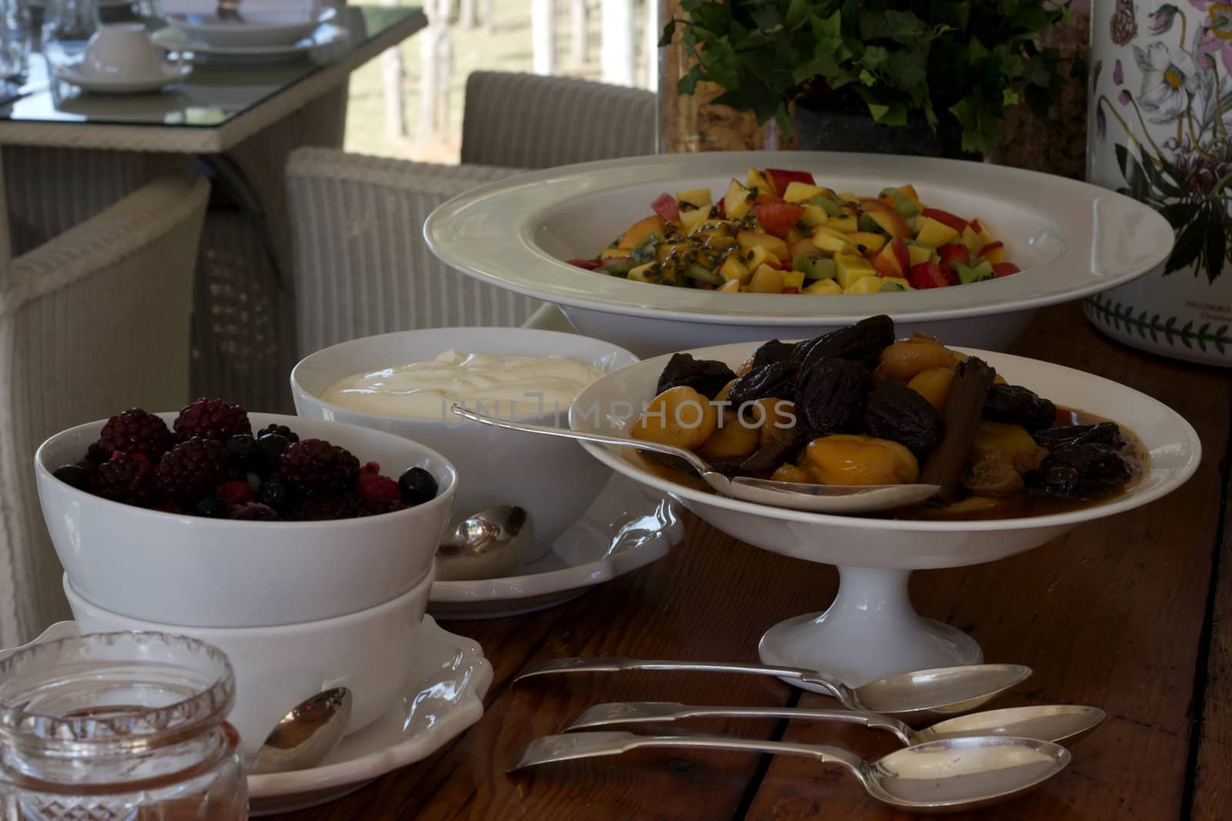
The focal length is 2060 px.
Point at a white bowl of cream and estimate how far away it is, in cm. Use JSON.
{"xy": [483, 385], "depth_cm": 93.5}
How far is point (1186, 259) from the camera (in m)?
1.209
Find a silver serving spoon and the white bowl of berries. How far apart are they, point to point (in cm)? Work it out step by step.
Silver serving spoon: at (884, 777), depth ~ 74.9 cm
White bowl of berries: at (242, 514), depth ~ 72.8 cm
Gap across the image ~ 25.0 cm
Depth gap = 74.9 - 72.8 = 2.1 cm
Straight-line distance = sqrt(gap across the image**2 + depth gap**2) = sqrt(25.0**2 + 2.1**2) = 25.1 cm
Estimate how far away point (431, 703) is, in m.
0.778
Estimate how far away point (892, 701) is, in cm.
79.4
